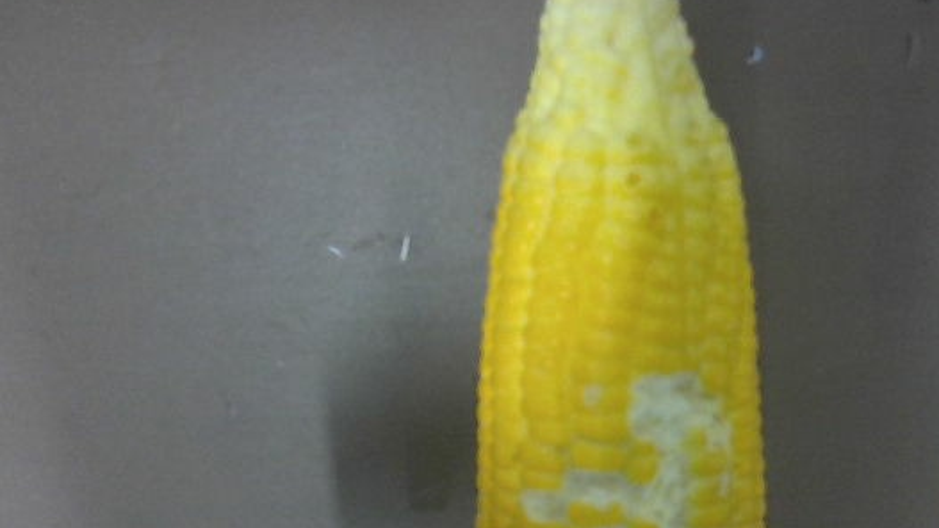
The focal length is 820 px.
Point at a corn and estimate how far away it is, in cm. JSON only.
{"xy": [619, 427], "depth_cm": 11.6}
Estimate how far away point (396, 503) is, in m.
0.168
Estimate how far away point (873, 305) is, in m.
0.159
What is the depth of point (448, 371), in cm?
16.2
